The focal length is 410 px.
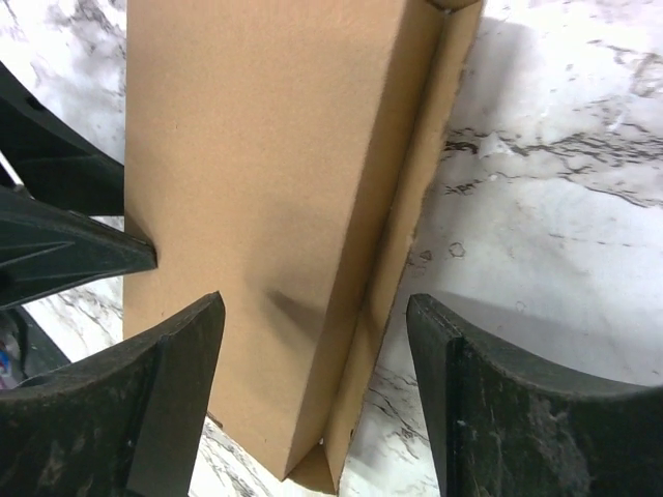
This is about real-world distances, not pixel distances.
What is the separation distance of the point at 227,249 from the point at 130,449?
0.319ft

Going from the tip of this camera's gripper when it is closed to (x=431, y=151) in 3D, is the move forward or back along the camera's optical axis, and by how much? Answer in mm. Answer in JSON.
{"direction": "back", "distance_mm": 26}

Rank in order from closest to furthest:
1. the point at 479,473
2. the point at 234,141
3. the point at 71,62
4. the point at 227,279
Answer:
the point at 479,473 < the point at 234,141 < the point at 227,279 < the point at 71,62

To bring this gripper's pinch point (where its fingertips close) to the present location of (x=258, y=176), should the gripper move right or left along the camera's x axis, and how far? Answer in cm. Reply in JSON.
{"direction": "left", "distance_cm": 2.0}

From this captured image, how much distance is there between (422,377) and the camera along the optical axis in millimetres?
130

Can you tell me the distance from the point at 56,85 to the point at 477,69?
29.4 centimetres

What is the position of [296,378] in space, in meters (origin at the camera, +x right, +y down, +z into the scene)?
(-0.014, 0.050, 0.160)

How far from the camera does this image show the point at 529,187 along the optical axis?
128mm

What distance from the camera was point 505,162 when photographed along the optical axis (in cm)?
13.1

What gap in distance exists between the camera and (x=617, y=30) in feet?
0.35

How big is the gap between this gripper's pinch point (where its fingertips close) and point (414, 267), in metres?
0.04

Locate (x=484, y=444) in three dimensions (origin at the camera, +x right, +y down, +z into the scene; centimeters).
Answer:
(2.9, 3.8, 7.9)

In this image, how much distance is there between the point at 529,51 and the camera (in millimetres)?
120

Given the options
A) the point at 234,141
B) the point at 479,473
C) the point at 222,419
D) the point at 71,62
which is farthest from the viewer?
the point at 71,62

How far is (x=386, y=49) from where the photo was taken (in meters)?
0.11

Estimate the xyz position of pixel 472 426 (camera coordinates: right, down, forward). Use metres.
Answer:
(0.029, 0.037, 0.085)

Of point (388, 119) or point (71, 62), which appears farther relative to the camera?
point (71, 62)

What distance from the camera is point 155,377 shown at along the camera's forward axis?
90mm

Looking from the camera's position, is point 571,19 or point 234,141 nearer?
point 571,19

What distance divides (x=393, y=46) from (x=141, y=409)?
10.6 cm

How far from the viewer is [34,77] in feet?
0.99

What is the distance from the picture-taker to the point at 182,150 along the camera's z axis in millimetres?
170

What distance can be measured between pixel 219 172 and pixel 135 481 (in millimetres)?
111

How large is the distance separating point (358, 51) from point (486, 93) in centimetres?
4.5

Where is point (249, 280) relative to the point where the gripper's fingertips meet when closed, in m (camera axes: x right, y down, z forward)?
(-0.027, -0.006, 0.014)

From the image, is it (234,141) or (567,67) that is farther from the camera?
(234,141)

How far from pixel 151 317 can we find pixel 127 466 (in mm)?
150
